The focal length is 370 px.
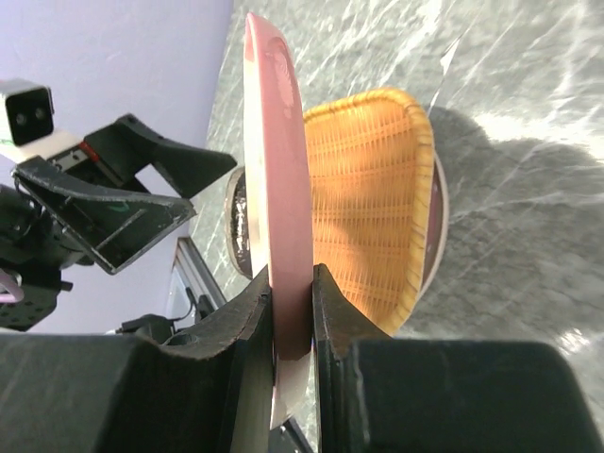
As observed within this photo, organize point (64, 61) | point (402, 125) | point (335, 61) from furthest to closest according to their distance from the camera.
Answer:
point (64, 61), point (335, 61), point (402, 125)

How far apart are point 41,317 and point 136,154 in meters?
0.196

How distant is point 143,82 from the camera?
0.665 metres

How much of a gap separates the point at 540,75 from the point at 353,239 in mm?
179

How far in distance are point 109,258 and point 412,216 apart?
0.228 meters

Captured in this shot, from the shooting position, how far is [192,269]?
76.8 centimetres

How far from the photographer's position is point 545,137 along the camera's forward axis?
0.755 ft

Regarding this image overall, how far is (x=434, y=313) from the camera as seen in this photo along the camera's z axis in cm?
29.2

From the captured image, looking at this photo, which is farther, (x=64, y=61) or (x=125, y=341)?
(x=64, y=61)

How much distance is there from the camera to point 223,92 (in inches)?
26.44

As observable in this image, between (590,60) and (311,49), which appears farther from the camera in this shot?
(311,49)

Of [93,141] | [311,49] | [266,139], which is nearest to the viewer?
[266,139]

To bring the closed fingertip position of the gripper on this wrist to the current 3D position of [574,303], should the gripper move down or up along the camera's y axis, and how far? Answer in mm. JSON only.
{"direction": "down", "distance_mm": 28}

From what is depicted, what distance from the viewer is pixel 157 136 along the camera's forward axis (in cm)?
35.6

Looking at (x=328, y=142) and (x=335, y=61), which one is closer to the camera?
(x=328, y=142)

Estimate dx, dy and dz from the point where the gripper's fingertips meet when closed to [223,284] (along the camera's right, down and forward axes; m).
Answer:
(-0.143, 0.085, 0.492)

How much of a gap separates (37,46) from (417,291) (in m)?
0.676

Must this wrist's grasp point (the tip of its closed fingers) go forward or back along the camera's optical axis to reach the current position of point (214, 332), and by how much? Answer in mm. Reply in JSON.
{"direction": "back", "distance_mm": 72}

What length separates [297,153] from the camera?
0.365ft

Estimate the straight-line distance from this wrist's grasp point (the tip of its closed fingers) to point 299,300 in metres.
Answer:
0.037

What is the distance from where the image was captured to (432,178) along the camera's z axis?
0.272 meters

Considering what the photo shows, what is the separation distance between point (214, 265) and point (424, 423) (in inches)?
26.48

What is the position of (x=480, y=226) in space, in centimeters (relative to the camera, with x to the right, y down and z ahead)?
(12.2, 0.1, 26.3)

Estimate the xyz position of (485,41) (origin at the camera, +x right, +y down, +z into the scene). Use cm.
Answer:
(12.7, -13.3, 26.5)

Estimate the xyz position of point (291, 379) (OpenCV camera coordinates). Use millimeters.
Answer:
(-6, 49, 116)

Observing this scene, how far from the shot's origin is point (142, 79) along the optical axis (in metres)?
0.662

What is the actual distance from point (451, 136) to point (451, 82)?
0.140ft
